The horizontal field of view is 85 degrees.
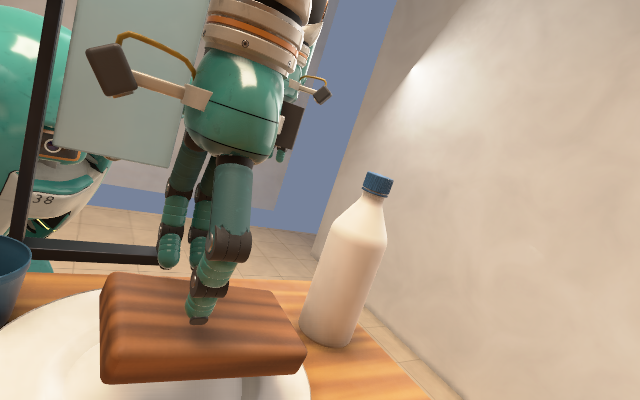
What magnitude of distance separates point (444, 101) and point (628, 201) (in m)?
1.19

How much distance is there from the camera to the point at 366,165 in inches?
113.55

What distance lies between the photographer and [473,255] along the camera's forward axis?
79.20 inches

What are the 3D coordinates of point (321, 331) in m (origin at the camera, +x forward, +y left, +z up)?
(0.405, -0.002, -0.153)

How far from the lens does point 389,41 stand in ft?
9.50

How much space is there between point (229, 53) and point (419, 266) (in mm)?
2277

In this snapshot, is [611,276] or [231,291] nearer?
[231,291]

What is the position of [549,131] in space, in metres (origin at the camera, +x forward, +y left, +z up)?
(1.787, -1.175, 0.351)

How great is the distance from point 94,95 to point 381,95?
2708mm

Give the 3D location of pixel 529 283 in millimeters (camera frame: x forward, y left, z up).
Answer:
(1751, -1051, -419)

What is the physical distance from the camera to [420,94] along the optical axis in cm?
253.1

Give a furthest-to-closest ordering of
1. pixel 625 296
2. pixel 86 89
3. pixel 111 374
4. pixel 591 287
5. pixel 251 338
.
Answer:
1. pixel 591 287
2. pixel 625 296
3. pixel 86 89
4. pixel 251 338
5. pixel 111 374

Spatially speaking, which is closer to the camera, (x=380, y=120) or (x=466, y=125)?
(x=466, y=125)

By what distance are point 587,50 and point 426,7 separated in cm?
126.6

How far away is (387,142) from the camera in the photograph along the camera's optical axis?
272.8 cm

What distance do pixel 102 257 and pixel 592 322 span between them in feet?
6.17

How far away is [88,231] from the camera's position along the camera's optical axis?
2378 mm

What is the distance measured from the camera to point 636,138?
4.925 feet

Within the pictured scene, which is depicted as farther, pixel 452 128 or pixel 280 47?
pixel 452 128

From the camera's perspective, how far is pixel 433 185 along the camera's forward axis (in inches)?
91.07

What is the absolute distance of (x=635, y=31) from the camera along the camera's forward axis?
1.56 meters

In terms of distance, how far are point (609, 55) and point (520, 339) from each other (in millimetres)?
1420

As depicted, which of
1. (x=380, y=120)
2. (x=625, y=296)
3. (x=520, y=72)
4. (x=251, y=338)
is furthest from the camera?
(x=380, y=120)
